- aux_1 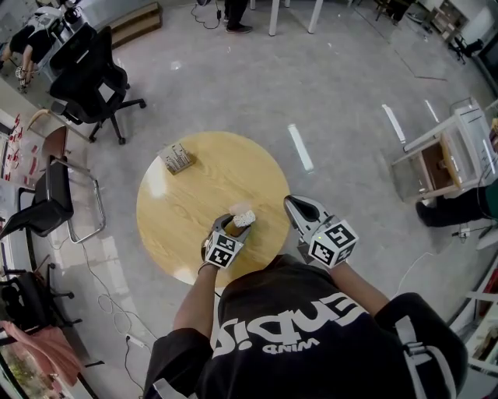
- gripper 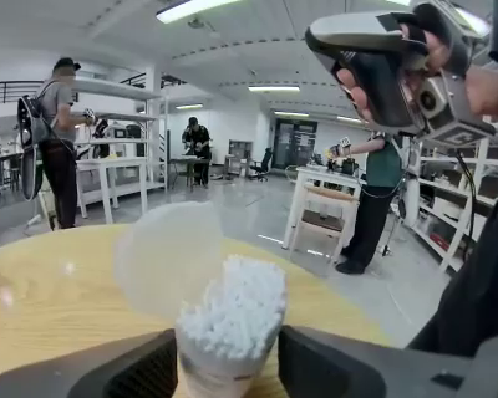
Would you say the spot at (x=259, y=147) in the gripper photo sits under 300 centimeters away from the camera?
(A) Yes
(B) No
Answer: B
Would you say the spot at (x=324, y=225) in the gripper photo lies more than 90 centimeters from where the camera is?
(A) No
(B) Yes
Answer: B
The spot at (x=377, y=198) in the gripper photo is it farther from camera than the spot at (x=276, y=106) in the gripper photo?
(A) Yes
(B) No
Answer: B
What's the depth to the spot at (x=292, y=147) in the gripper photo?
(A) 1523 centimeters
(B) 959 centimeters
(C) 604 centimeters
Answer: C
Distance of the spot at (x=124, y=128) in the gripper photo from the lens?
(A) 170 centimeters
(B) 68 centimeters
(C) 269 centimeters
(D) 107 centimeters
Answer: C
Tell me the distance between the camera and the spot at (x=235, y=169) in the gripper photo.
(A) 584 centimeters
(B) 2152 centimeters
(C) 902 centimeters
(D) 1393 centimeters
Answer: A
